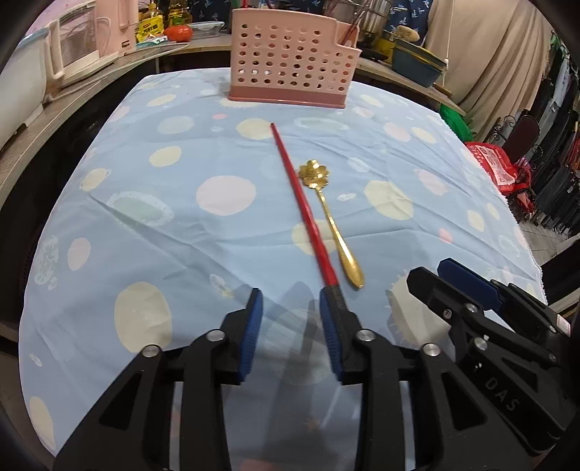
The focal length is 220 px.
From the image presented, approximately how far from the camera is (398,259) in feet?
0.541

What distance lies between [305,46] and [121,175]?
27.3 centimetres

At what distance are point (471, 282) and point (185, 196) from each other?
0.230 m

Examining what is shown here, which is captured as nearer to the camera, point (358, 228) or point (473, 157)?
point (358, 228)

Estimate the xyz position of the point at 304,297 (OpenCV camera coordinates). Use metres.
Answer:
(0.009, 0.040, 0.138)

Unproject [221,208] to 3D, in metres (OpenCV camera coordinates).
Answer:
(-0.053, -0.021, 0.166)

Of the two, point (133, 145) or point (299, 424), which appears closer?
point (299, 424)

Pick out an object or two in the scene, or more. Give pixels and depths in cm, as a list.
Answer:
- worktop (152,225): 14.8 cm
- gold spoon (332,221): 17.6 cm
- red chopstick (303,203): 18.1 cm
- perforated basket (292,60): 23.6 cm

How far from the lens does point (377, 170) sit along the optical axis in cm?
22.5

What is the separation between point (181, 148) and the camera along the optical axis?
0.201 metres

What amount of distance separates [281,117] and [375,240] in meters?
0.194

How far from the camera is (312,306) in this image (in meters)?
0.136

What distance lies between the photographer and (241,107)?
10.45 inches

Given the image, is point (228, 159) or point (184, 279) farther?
point (228, 159)

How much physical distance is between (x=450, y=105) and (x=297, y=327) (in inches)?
36.81

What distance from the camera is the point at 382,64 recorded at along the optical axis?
65.5 centimetres

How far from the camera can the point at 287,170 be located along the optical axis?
0.199 metres

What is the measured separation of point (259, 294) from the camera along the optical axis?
0.116 meters
